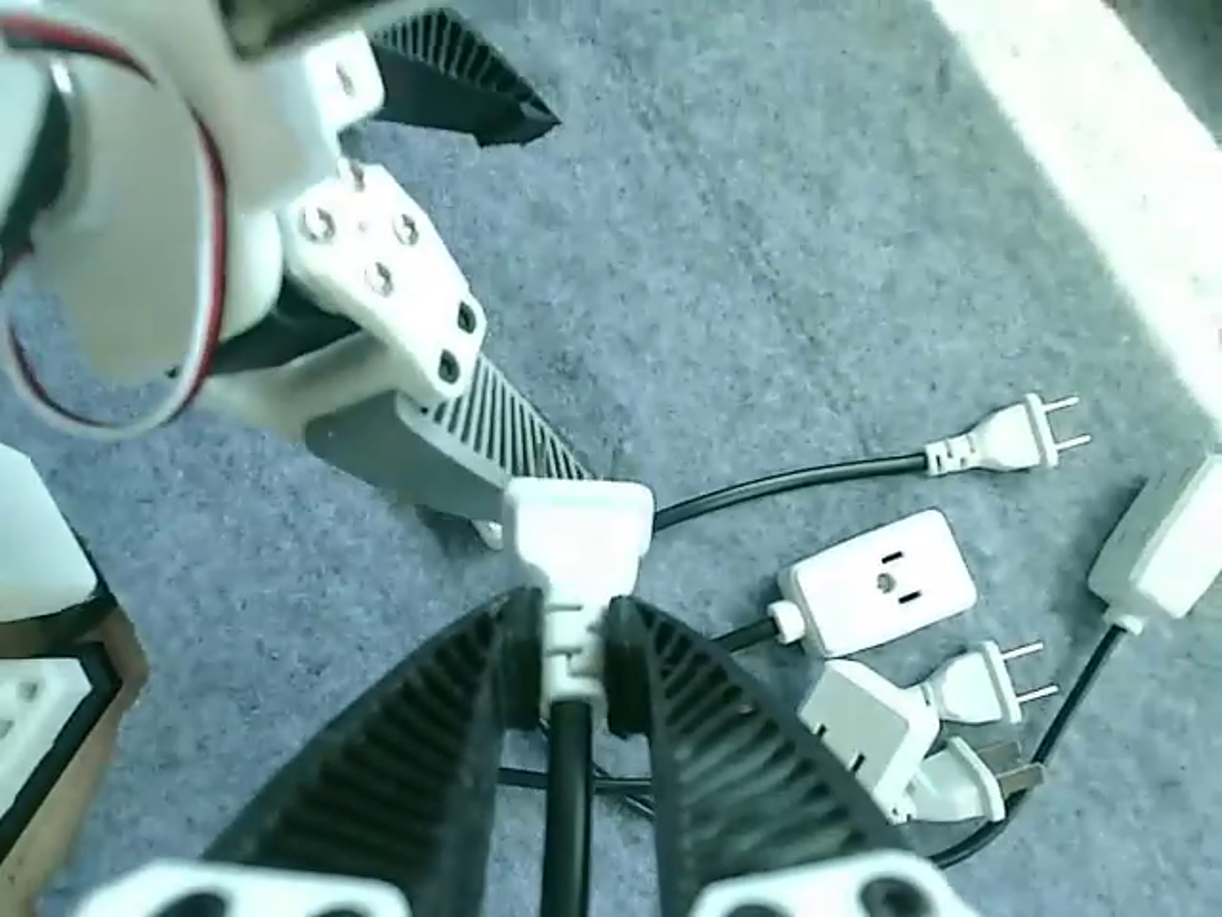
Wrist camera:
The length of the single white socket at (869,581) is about 5 cm.
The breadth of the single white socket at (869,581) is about 3 cm.
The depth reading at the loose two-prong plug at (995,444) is 27 cm.
